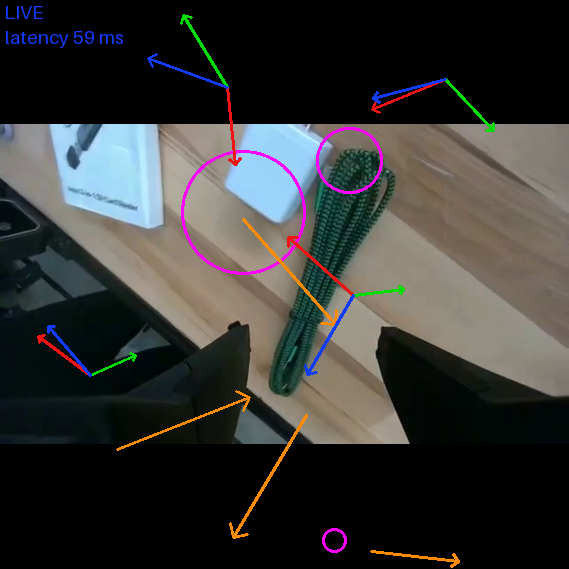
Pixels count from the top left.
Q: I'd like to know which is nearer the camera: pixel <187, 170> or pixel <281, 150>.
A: pixel <281, 150>
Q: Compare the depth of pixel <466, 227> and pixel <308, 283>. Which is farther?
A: pixel <308, 283>
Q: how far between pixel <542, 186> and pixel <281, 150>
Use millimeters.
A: 114 mm
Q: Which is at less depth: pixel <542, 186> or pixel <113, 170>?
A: pixel <542, 186>
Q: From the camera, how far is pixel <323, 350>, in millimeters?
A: 199 mm
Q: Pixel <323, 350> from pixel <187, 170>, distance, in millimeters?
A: 150 mm
